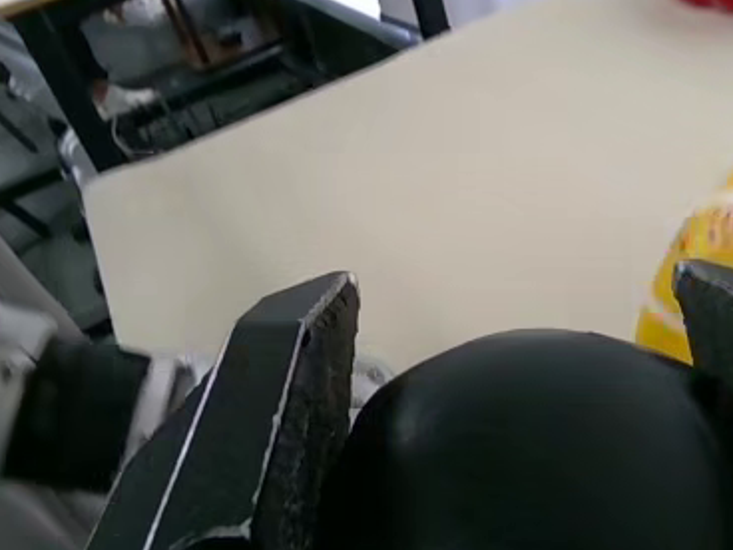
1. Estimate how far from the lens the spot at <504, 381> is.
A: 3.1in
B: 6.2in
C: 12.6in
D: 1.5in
A
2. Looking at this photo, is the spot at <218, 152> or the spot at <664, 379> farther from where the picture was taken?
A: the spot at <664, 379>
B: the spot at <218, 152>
B
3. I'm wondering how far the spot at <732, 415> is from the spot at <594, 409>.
0.6in
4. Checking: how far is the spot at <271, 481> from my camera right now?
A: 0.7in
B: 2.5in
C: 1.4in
B
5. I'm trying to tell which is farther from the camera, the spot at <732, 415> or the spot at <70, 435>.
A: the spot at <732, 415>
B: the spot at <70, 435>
B
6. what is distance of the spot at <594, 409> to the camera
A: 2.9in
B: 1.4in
A
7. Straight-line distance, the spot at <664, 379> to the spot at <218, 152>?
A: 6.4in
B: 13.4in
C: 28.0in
C
